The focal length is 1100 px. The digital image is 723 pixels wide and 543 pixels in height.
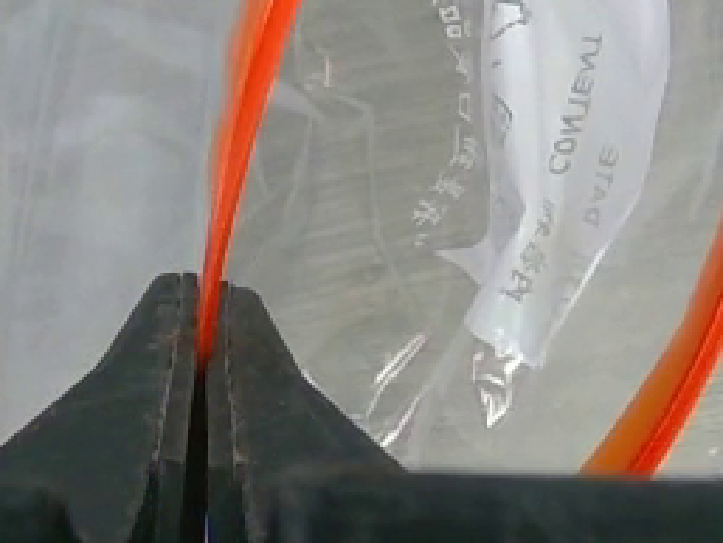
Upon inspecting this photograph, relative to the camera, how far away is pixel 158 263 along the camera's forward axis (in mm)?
334

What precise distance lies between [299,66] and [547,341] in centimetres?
10.8

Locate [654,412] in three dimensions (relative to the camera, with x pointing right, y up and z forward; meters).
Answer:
(0.082, -0.040, 0.334)

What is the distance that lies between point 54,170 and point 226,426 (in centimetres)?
25.8

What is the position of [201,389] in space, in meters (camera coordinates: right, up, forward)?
(-0.016, -0.012, 0.109)

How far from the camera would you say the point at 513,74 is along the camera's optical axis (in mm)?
323

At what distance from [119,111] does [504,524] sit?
311 mm

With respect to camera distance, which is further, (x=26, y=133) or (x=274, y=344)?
(x=26, y=133)

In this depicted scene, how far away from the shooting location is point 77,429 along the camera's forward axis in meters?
0.091

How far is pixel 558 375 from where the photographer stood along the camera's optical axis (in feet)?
1.090

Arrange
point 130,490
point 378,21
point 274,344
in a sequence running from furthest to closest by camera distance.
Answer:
point 378,21
point 274,344
point 130,490

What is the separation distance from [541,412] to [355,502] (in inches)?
11.98

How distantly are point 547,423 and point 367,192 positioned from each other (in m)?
0.085

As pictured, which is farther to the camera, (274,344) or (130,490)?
(274,344)

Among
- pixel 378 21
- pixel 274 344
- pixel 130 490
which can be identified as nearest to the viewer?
pixel 130 490

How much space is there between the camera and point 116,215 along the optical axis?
1.095 feet

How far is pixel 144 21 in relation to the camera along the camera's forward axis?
1.081 feet

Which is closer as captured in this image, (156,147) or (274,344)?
(274,344)

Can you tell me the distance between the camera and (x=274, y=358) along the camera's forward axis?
11.3 cm

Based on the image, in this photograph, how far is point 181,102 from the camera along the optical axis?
0.331m

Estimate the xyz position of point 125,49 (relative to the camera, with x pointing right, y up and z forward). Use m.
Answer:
(-0.073, 0.068, 0.330)

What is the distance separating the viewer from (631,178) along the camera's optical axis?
322mm

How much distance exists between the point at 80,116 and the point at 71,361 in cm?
7.6
